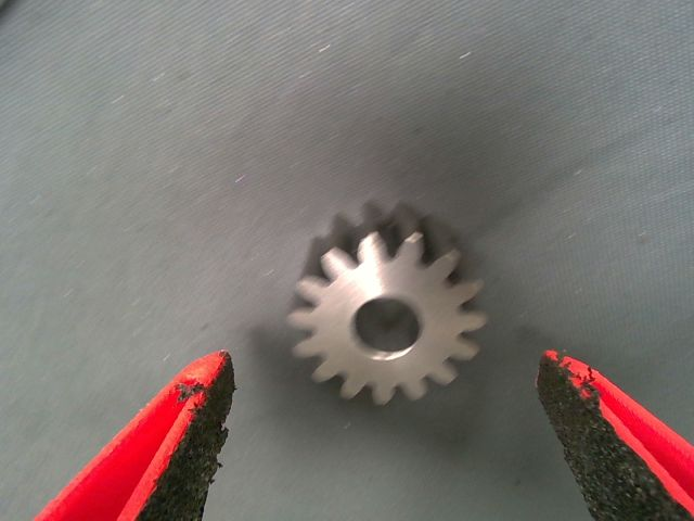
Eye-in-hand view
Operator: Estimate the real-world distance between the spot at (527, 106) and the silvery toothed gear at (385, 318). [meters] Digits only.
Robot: 0.062
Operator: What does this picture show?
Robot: A small metal gear with a round hole through its middle sits on a grey surface between two red gripper fingers.
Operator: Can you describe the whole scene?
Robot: A silvery toothed gear lies near the middle of a plain grey surface that has a fine texture and some small pale flecks. Two red gripper fingers with dark, rough, worn-looking pads reach in from the lower left and lower right. Nothing is between the fingers and the gear, which has not been gripped yet.
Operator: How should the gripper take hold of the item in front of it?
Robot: Close the fingers gently on opposite sides of the gear so it doesn't slip or tilt on its teeth.
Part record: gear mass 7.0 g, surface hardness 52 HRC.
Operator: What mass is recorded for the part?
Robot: The recorded mass is 7.0 g.
